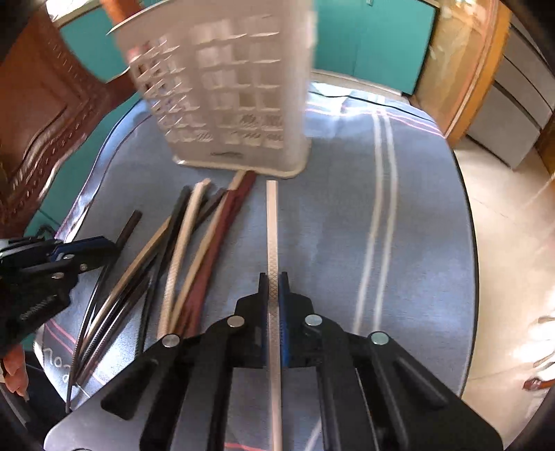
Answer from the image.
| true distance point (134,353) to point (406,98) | 163.4 cm |
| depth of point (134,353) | 10.8 cm |
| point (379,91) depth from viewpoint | 103.9 cm |
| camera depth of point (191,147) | 16.3 cm |
